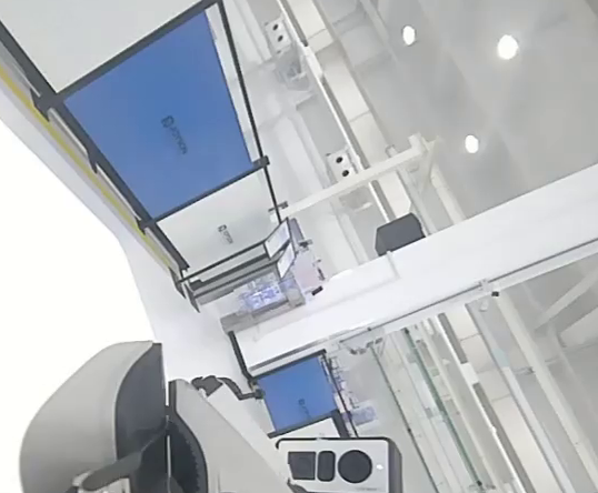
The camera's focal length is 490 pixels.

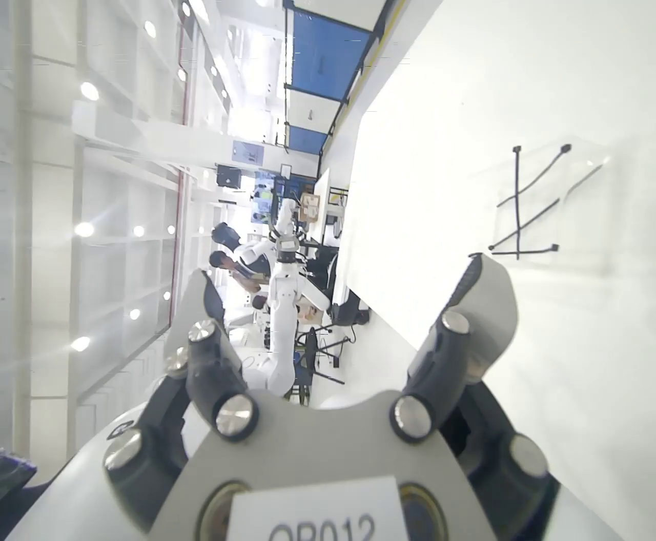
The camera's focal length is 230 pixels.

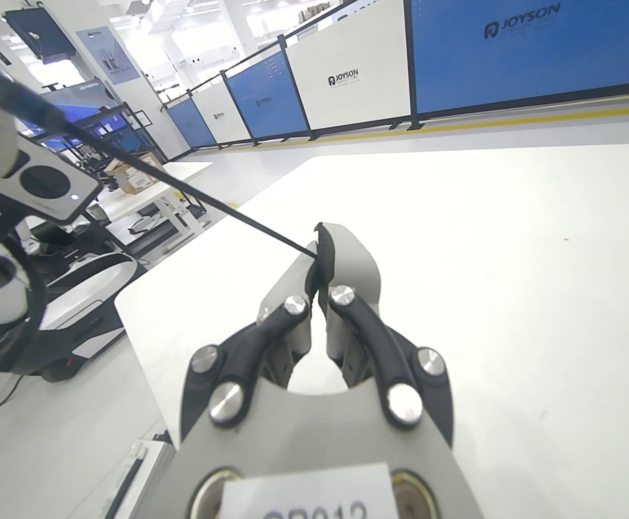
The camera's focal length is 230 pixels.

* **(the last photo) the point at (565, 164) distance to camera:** 28cm
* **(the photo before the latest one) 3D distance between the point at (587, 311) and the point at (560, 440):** 9cm
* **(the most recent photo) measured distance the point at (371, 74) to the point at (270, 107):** 132cm
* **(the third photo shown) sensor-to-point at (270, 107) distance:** 260cm
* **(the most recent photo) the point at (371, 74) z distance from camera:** 175cm
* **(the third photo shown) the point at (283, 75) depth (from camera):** 223cm
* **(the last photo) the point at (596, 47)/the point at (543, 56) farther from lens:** the point at (543, 56)
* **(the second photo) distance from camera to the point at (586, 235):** 17cm
